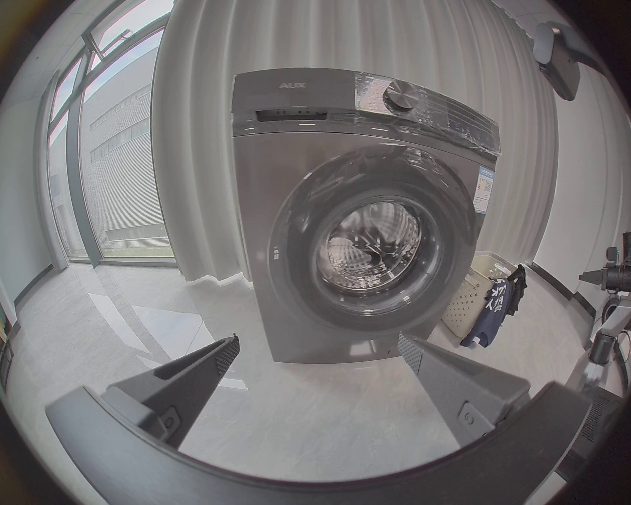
What's the camera's distance to the spot at pixel x=410, y=126? Give it in cm. Number only. -> 23.8
is the spot at pixel x=470, y=291 nearer to camera compared to the spot at pixel x=341, y=211 -> nope
Which of the spot at pixel x=400, y=301 and the spot at pixel x=462, y=226 is at the front, depth-wise? -> spot at pixel x=462, y=226
So is the spot at pixel x=339, y=180 further from the camera than 44 cm, would you say? -> nope
Estimate how far from the lens the spot at pixel x=273, y=200 is. Give it in cm. Number only. -> 31.0
